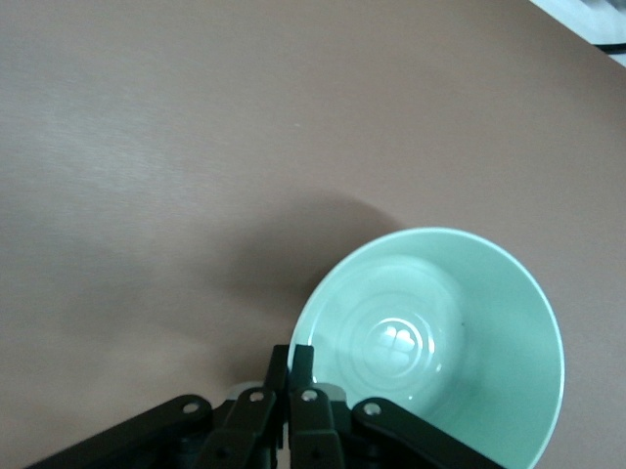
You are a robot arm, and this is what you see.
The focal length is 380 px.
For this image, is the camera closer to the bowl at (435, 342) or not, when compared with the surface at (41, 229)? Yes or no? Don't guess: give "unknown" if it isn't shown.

No

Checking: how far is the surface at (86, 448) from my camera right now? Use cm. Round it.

About 9 centimeters

